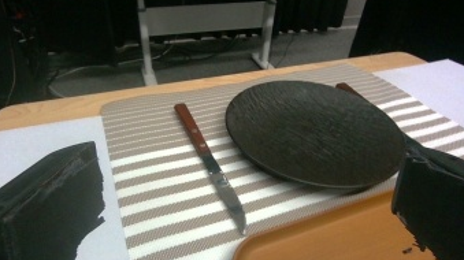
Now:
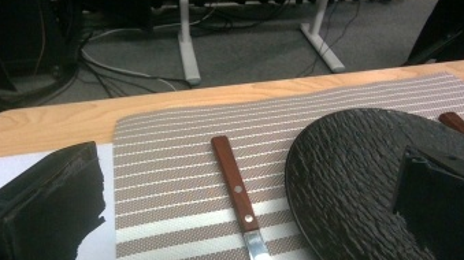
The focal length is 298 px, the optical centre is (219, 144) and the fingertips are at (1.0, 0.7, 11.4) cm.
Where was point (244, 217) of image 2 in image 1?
[199, 145]
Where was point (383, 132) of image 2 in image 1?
[294, 92]
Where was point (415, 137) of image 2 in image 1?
[316, 94]
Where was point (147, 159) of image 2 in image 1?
[128, 122]
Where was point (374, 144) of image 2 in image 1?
[288, 99]
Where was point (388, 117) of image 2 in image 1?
[297, 84]
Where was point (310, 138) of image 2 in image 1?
[242, 98]
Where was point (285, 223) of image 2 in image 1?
[229, 149]
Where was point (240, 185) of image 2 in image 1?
[196, 128]
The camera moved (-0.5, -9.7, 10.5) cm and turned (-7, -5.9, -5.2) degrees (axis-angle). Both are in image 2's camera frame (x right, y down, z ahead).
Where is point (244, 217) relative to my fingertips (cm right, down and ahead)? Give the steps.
Same point in image 1: (199, 145)
Lens distortion: small
With the camera's turn undone = (199, 145) rotated by (7, 5.9, 5.2) degrees = (231, 108)
Disparity in y = 108 - 217 = -109 px
Pixels from centre = 108 - 144 = -36 px
Depth = (focal length * move down - pixels from centre * move ahead) / disparity = (298 * (-9.7) - (-36) * 10.5) / (-109) = (-2890.6 - (-378)) / (-109) = -2512.6 / (-109) = 23.1 cm
Right of the camera = (x - centre x) * depth / focal length = (244 - 219) * 23.1 / 298 = 1.9 cm
Down from the camera = (y - centre y) * depth / focal length = (217 - 144) * 23.1 / 298 = 5.7 cm
Offset = (right, down, depth) - fingertips = (1.9, 5.7, 23.1) - (1.0, 0.7, 11.4) = (0.9, 5.0, 11.7) cm
Would the fingertips close on that exact spot? no
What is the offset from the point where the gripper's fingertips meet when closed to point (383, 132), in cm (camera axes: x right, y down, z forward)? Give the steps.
Same point in image 1: (294, 92)
Lens distortion: small
With the camera's turn undone = (294, 92) rotated by (7, 5.9, 5.2) degrees = (337, 60)
Disparity in y = 60 - 132 = -72 px
Pixels from centre = 60 - 144 = -84 px
Depth = (focal length * move down - pixels from centre * move ahead) / disparity = (298 * (-9.7) - (-84) * 10.5) / (-72) = (-2890.6 - (-882)) / (-72) = -2008.6 / (-72) = 27.9 cm
Right of the camera = (x - centre x) * depth / focal length = (383 - 219) * 27.9 / 298 = 15.4 cm
Down from the camera = (y - centre y) * depth / focal length = (132 - 144) * 27.9 / 298 = -1.1 cm
Offset = (right, down, depth) - fingertips = (15.4, -1.1, 27.9) - (1.0, 0.7, 11.4) = (14.4, -1.8, 16.5) cm
Would the fingertips close on that exact spot? no
